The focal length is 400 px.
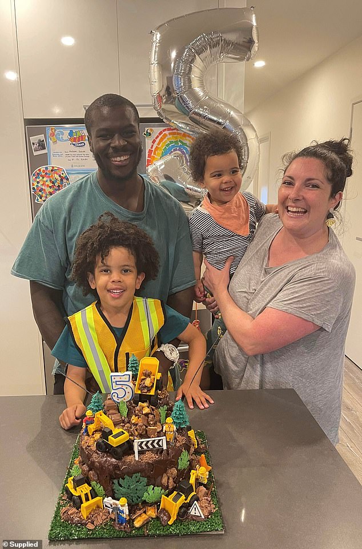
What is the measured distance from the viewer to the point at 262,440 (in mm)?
1070

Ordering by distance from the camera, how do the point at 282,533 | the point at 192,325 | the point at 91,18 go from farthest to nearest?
the point at 91,18 > the point at 192,325 > the point at 282,533

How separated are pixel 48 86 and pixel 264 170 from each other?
14.8 ft

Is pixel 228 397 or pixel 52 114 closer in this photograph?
pixel 228 397

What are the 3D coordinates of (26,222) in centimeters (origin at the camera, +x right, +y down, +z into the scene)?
(-92, -31, 240)

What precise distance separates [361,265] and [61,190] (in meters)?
2.82

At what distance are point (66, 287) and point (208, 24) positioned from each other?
1163 millimetres

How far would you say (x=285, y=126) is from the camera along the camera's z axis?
5.11m

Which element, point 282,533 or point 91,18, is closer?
point 282,533

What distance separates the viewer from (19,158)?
7.63ft

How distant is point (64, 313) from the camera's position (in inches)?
53.8

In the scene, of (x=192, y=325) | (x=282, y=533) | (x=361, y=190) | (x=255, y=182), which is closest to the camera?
(x=282, y=533)

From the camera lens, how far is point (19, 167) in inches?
91.9

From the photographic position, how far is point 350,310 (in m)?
1.30

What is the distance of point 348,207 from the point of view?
3.54 meters

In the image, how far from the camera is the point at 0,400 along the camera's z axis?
1.28 metres

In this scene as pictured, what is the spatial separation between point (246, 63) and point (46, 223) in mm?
3566

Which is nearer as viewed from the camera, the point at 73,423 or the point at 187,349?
the point at 73,423

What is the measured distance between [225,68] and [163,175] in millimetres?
811

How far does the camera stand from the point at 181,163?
1898 millimetres

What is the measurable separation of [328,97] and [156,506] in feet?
12.9

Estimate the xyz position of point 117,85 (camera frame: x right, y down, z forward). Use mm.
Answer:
(-354, -1050, 2240)

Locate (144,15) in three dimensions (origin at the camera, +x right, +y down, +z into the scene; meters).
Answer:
(-0.20, -1.41, 2.19)
